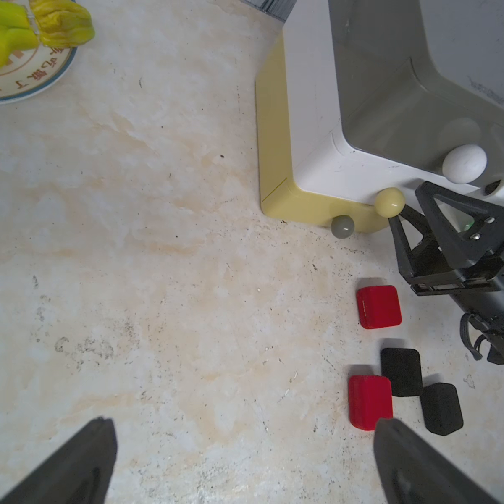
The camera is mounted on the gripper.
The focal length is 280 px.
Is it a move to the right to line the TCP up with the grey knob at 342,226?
Yep.

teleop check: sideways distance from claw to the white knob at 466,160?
Right by 17.9 centimetres.

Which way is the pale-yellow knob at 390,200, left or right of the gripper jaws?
Right.

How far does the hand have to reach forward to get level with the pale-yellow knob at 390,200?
22.1 centimetres.

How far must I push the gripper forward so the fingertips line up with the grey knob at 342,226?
26.9 centimetres.

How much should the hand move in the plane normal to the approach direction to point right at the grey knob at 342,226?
Right by 13.1 centimetres, then down by 2.7 centimetres.

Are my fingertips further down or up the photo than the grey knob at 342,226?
Down.

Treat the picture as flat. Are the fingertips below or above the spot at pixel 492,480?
Above.

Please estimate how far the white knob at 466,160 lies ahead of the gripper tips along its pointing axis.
16.9 centimetres.

